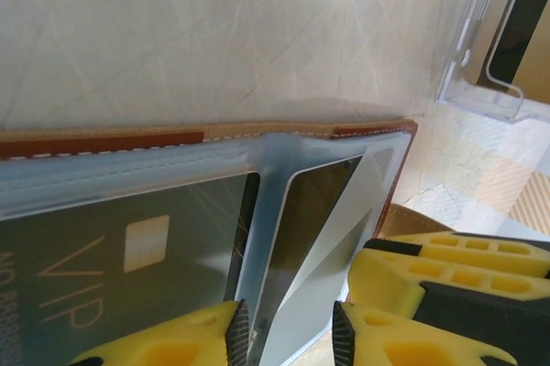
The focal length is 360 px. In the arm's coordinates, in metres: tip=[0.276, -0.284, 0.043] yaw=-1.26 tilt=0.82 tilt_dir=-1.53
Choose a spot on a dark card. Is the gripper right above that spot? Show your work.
Dark card: at (313, 224)
Where the gripper would land: (253, 288)
Offset right in the image ≈ 0.024 m
Offset up in the image ≈ 0.008 m
Image right, in the arm's axes = (cos(yaw), sin(yaw)) = (cos(-1.26), sin(-1.26)) = (0.306, -0.952)
Image up, in the arm's axes = (-sin(yaw), cos(yaw)) = (0.952, 0.306)
Move = offset right × image right + offset up × image up = 0.024 × (0.306, -0.952) + 0.008 × (0.952, 0.306) = (0.015, -0.020) m
Target = tip + move = (0.276, -0.284) + (0.015, -0.020) = (0.291, -0.304) m
Length of the move = √(0.015² + (-0.020)²) = 0.025 m
Lined up (within 0.02 m)? 0.025 ≥ 0.02, so no
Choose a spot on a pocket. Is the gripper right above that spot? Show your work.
Pocket: at (263, 237)
Where the gripper would land: (253, 288)
Offset right in the image ≈ 0.006 m
Offset up in the image ≈ 0.014 m
Image right, in the arm's axes = (cos(yaw), sin(yaw)) = (cos(-1.26), sin(-1.26)) = (0.306, -0.952)
Image up, in the arm's axes = (-sin(yaw), cos(yaw)) = (0.952, 0.306)
Move = offset right × image right + offset up × image up = 0.006 × (0.306, -0.952) + 0.014 × (0.952, 0.306) = (0.015, -0.001) m
Target = tip + move = (0.276, -0.284) + (0.015, -0.001) = (0.291, -0.285) m
Length of the move = √(0.015² + (-0.001)²) = 0.015 m
Lined up (within 0.02 m)? 0.015 < 0.02, so yes
